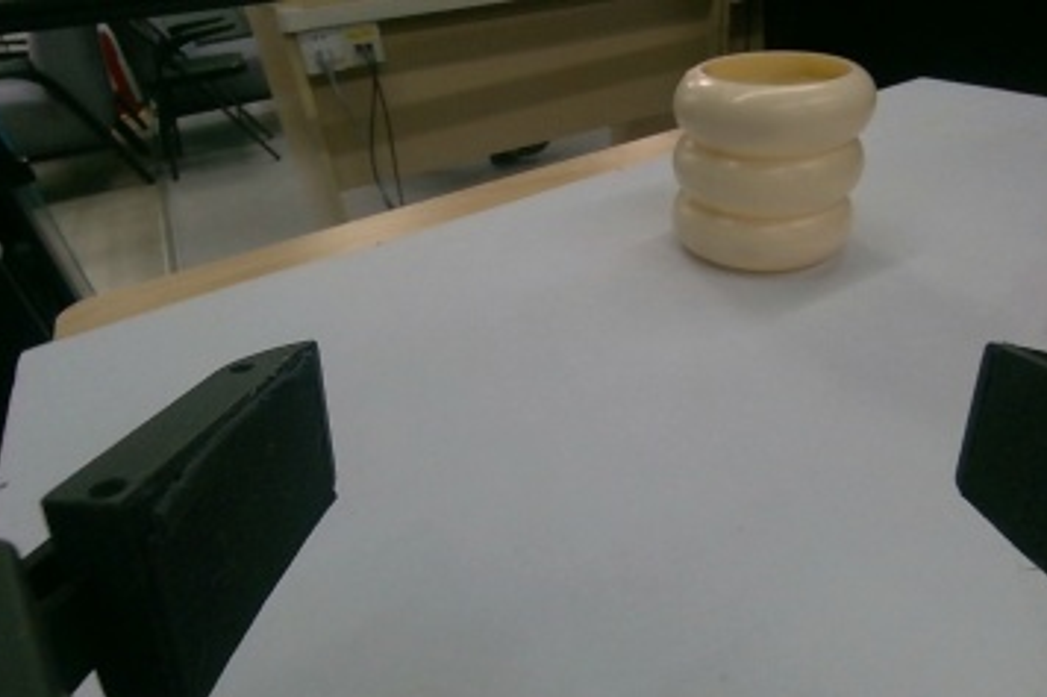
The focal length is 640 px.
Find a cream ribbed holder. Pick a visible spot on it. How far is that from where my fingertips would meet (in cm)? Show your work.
Where the fingertips would meet: at (633, 364), depth ≈ 11.2 cm
Cream ribbed holder: at (772, 110), depth ≈ 30.5 cm
Forward = object depth − fingertip depth = 30.5 − 11.2 = 19.3 cm
Right of the fingertips ≈ 8.4 cm
Down from the fingertips ≈ -11.8 cm
Total distance = √(forward² + right² + down²) = √(19.3² + 8.4² + (-11.8)²) = 24.1 cm
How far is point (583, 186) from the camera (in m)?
0.488
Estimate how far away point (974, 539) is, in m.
0.209
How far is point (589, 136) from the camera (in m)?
1.909
